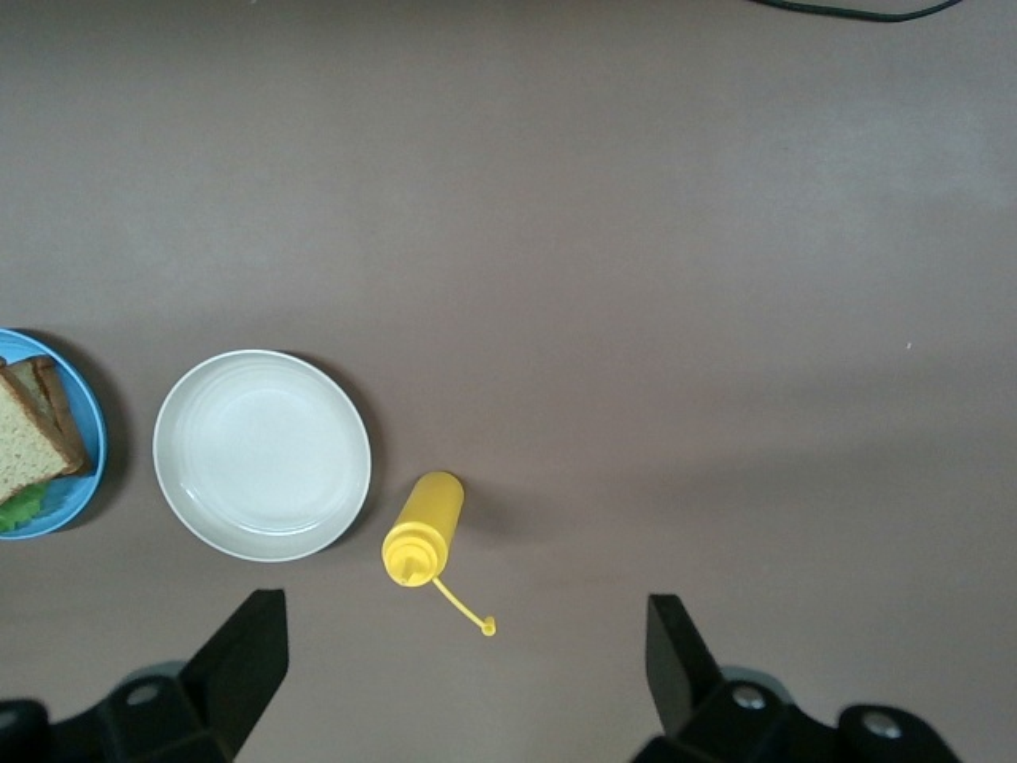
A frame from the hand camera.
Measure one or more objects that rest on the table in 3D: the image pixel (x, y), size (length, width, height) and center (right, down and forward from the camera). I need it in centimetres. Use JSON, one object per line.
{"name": "yellow squeeze bottle", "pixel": [415, 552], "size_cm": [9.8, 4.6, 16.0], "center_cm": [-4.1, 12.4, 50.0]}
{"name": "white plate", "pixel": [259, 453], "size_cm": [19.3, 19.2, 1.9], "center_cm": [-22.6, 6.9, 56.8]}

